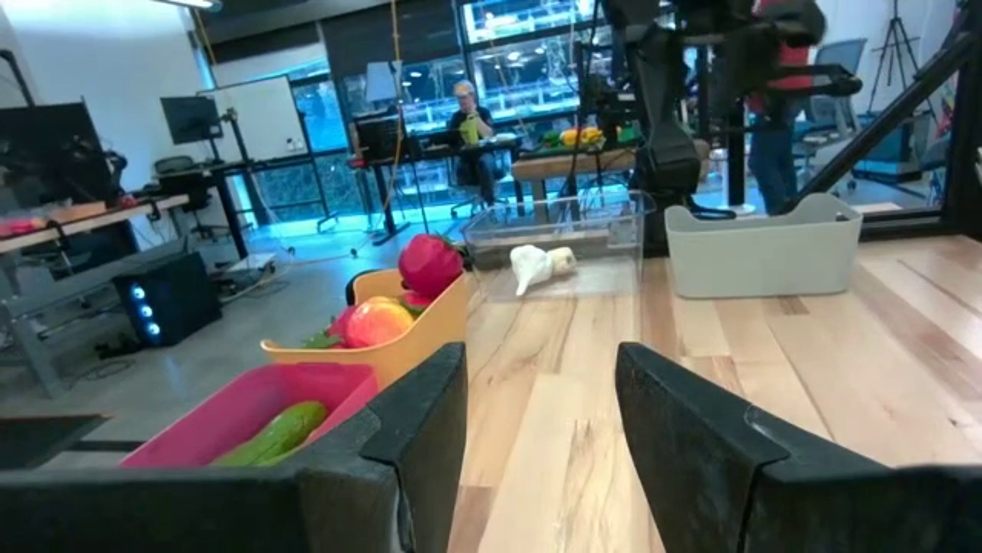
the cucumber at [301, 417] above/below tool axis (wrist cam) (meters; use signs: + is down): 0.176
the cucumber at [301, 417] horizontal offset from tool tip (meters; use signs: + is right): -0.163
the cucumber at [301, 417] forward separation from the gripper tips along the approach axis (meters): 0.231
